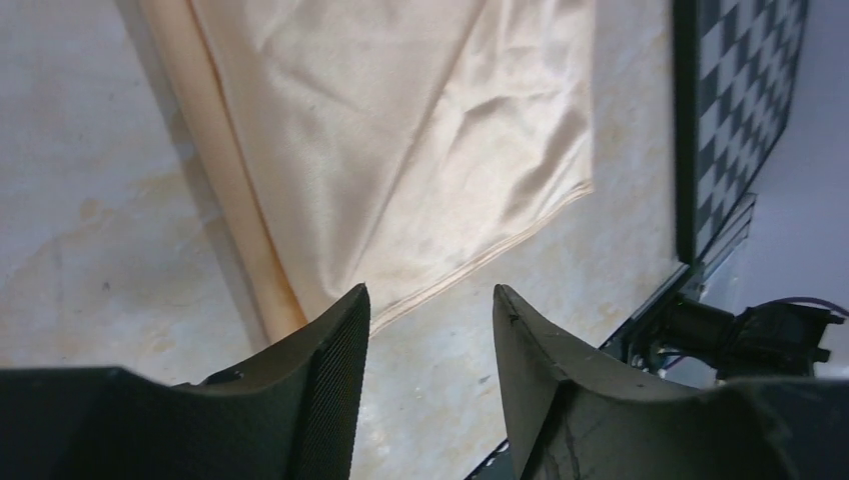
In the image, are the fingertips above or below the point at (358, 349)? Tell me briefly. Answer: In the image, the fingertips are above the point at (358, 349).
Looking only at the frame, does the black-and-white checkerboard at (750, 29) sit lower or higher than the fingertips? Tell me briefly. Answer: The black-and-white checkerboard at (750, 29) is higher in the frame.
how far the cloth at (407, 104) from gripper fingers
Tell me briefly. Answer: About 0.094 meters straight-line.
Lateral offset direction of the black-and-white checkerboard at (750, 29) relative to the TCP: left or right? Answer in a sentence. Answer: The answer is right.
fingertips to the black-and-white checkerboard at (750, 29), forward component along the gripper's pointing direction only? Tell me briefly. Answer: Close to 0.331 meters.
